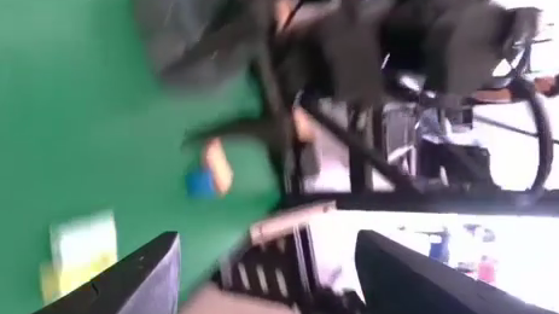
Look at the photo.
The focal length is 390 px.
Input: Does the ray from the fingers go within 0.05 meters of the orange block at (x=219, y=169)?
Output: no
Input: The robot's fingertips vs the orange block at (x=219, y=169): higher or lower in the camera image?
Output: lower
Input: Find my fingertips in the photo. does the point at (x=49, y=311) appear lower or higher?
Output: lower
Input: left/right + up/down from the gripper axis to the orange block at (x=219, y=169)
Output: left by 1.0 inches and down by 4.5 inches
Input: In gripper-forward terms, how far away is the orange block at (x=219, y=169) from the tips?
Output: 16.8 inches
